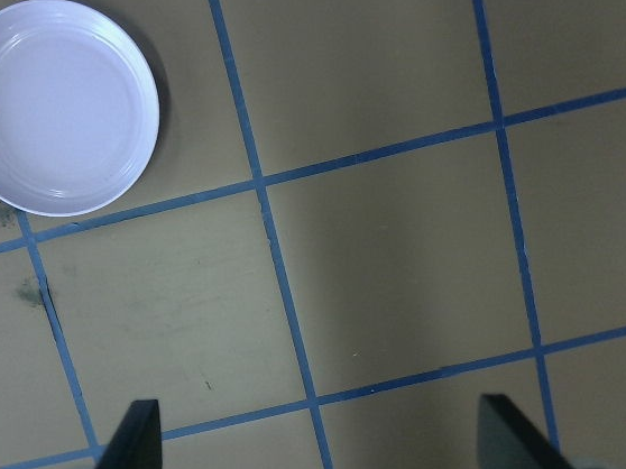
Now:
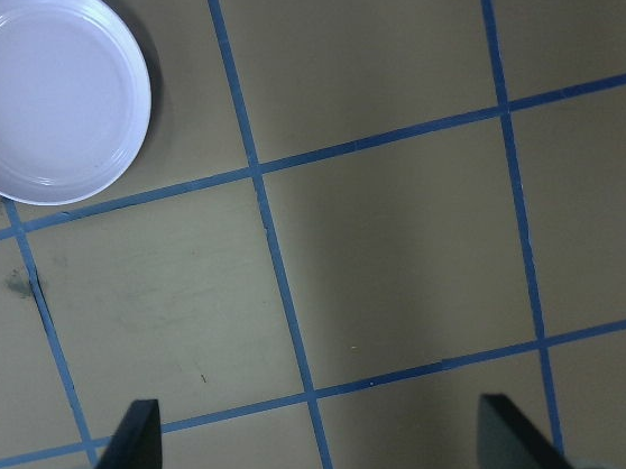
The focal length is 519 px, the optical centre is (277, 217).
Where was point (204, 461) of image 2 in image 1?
[209, 467]
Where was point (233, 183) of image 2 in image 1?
[238, 195]
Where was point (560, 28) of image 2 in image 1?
[552, 46]
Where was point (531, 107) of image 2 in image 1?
[525, 121]
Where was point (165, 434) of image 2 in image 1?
[169, 440]
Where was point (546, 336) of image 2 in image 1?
[543, 343]
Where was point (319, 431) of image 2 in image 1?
[321, 437]
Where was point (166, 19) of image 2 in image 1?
[174, 38]
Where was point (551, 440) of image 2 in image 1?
[549, 442]
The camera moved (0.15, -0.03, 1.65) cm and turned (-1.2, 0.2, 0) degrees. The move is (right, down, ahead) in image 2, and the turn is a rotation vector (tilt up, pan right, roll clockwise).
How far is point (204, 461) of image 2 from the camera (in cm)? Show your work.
Same point in image 1: (209, 467)
Lens distortion: small
Corrected for the turn = (209, 467) rotated by (1.2, -0.2, 0) degrees = (208, 454)
Shift in y = 454 - 461 = -7 px, too small to triangulate
Estimated depth ≈ 54.8 cm
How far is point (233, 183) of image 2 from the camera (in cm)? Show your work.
Same point in image 1: (238, 195)
Lens distortion: small
Corrected for the turn = (238, 195) rotated by (1.2, -0.2, 0) degrees = (236, 184)
Shift in x = 236 - 233 = 3 px, too small to triangulate
Estimated depth ≈ 50.0 cm
